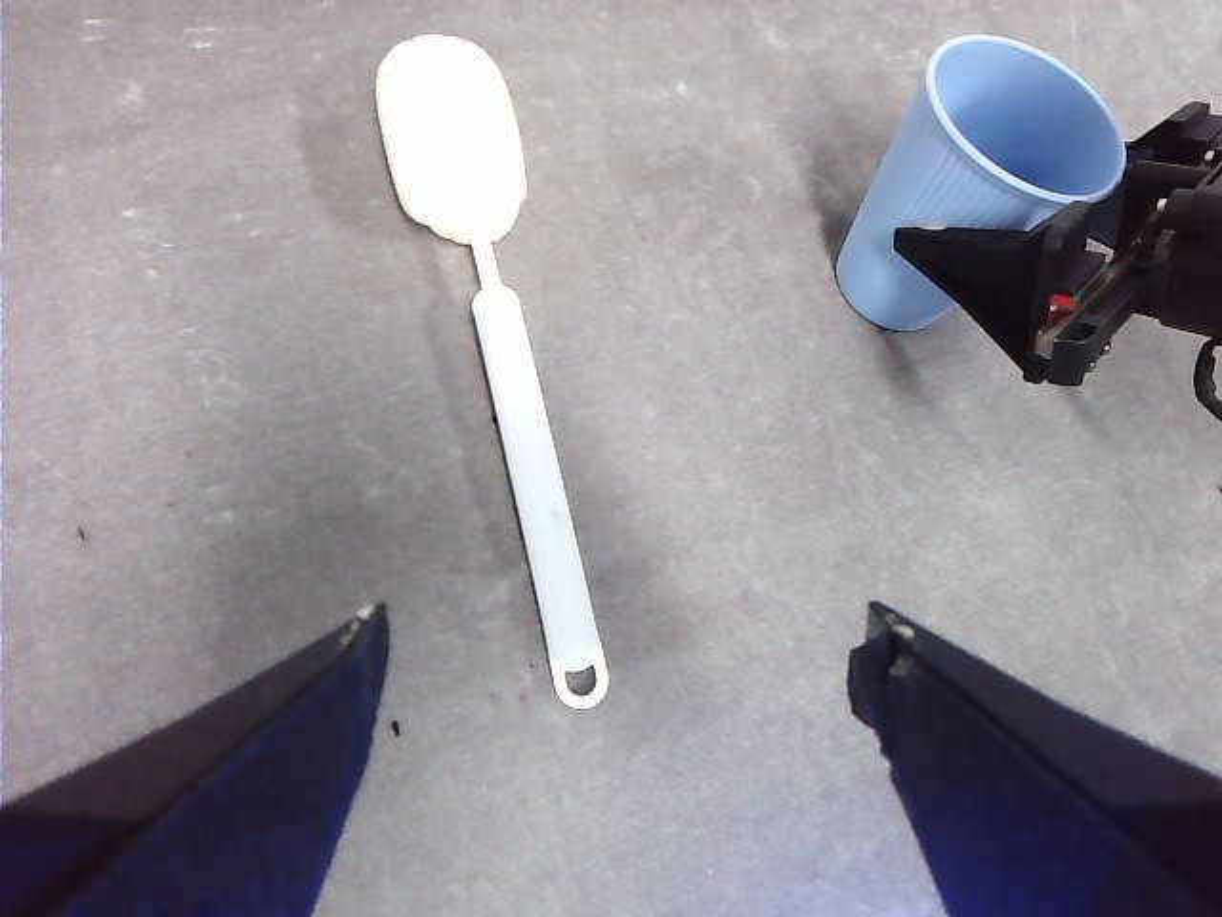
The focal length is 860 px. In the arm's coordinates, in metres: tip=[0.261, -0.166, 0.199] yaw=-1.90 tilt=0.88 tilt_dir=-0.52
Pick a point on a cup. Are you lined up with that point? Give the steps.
Cup: pixel (1007, 138)
Going straight down, the gripper lands at: (503, 824)
Offset right in the image ~ 0.191 m
Offset up in the image ~ 0.267 m
Image right, in the arm's axes = (cos(yaw), sin(yaw)) = (cos(-1.90), sin(-1.90)) = (-0.323, -0.946)
Image up, in the arm's axes = (-sin(yaw), cos(yaw)) = (0.946, -0.323)
Move = offset right * image right + offset up * image up = 0.191 * (-0.323, -0.946) + 0.267 * (0.946, -0.323) = (0.191, -0.267) m
Goal = tip + move = (0.261, -0.166) + (0.191, -0.267) = (0.452, -0.433) m
Length of the move = sqrt(0.191**2 + (-0.267)**2) = 0.328 m
Lined up (within 0.02 m)? 0.328 >= 0.02, so no
